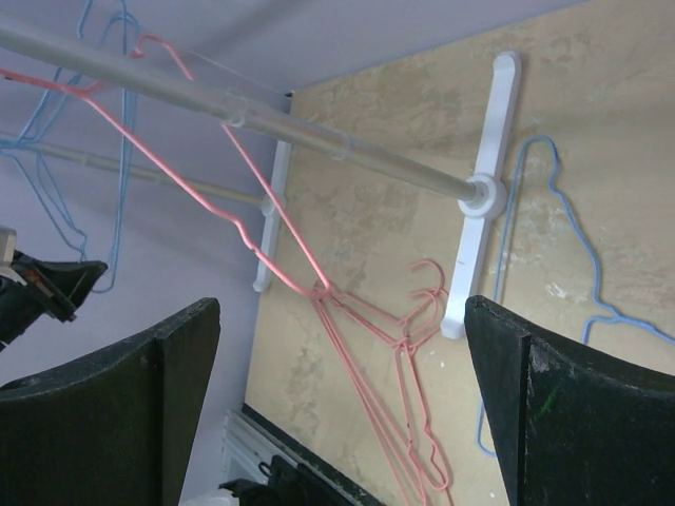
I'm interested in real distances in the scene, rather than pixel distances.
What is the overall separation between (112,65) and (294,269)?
0.606 m

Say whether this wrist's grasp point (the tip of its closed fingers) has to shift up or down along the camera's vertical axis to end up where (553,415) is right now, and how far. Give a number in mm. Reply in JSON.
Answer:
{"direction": "down", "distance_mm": 18}

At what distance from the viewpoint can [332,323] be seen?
29.27 inches

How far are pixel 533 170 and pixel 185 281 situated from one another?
680 millimetres

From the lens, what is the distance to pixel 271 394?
0.855 metres

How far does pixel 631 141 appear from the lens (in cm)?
43.5

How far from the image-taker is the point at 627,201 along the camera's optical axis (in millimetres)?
433

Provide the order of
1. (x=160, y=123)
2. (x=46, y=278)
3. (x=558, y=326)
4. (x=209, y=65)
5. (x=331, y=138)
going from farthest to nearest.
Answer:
1. (x=209, y=65)
2. (x=160, y=123)
3. (x=46, y=278)
4. (x=558, y=326)
5. (x=331, y=138)

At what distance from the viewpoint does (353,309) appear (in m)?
0.709

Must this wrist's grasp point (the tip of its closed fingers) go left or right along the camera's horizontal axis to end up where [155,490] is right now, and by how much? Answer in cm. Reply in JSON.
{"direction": "left", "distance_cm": 4.4}

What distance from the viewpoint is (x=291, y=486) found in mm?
731

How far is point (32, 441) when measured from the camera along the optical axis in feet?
0.199

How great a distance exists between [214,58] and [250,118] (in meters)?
0.631

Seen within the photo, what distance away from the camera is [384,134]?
700mm

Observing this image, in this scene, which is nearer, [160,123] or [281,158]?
[160,123]

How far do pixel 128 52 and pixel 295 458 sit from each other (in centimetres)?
80.8

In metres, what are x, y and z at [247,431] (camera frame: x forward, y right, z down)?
(0.893, -0.210, 0.376)

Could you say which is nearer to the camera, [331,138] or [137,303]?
[331,138]

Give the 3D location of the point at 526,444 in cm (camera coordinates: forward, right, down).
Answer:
(10.0, 4.5, 4.5)

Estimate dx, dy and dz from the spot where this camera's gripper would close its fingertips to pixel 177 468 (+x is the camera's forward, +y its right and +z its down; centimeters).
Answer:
(-3.8, -4.4, 4.1)

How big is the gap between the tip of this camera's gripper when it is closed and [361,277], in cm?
55.5

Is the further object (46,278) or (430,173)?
(46,278)

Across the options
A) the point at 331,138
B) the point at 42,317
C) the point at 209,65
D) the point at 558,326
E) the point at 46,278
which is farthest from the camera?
the point at 209,65

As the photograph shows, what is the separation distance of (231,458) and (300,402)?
0.931ft

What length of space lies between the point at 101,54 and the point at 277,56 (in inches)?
23.16

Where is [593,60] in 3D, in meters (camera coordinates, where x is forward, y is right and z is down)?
(0.471, 0.287, -0.228)

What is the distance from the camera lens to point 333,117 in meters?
0.805
